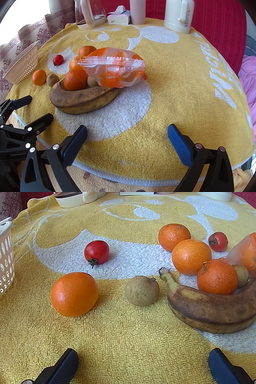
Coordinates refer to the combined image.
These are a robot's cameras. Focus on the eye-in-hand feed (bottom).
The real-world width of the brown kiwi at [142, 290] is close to 2.9cm.
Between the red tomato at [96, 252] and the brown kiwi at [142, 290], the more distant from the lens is the red tomato.
